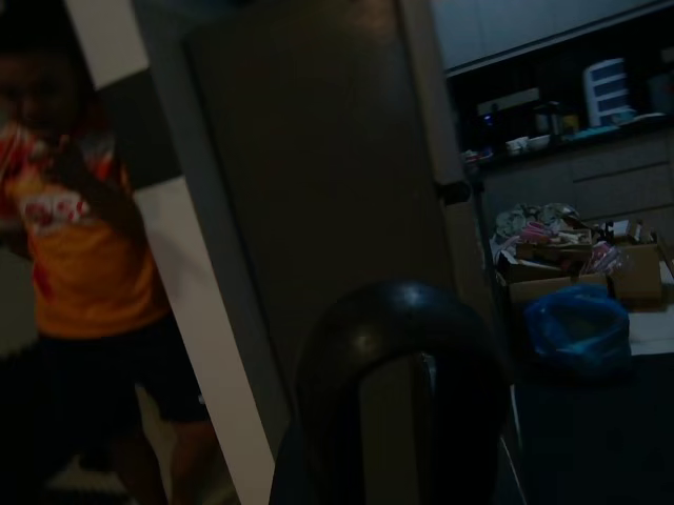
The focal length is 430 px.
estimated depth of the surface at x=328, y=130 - 94.8 cm.
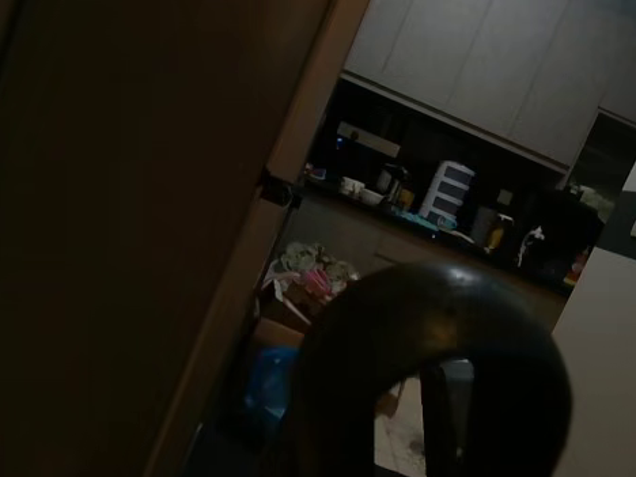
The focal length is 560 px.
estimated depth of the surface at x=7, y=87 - 94.8 cm.
